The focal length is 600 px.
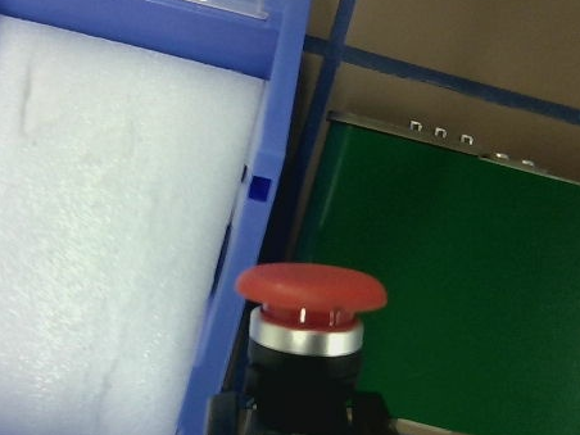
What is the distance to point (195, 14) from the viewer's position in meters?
0.313

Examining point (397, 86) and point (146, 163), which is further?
point (397, 86)

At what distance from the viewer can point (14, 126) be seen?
1.141 feet

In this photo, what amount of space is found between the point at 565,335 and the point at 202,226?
0.221 meters

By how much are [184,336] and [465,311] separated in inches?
6.68

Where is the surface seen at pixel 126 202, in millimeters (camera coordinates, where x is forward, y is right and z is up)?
(360, -100, 9)

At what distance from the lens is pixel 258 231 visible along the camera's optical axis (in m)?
0.269

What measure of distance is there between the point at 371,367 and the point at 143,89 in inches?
8.29

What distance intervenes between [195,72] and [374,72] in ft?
0.371

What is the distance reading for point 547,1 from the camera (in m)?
0.382

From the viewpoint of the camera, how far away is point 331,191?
332 mm

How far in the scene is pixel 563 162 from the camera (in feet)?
1.318

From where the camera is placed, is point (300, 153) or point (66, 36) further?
point (300, 153)

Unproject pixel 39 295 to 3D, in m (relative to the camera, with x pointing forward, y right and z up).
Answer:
(0.363, -0.156, -0.049)

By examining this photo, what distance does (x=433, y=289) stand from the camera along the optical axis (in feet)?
1.127

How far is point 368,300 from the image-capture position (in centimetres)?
14.9

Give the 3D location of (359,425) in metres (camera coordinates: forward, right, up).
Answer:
(0.140, 0.016, -0.048)

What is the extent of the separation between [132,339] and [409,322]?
0.558 feet

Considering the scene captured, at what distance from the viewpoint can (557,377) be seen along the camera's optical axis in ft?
1.167

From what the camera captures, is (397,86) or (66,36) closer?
(66,36)

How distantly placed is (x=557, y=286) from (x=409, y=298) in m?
0.084
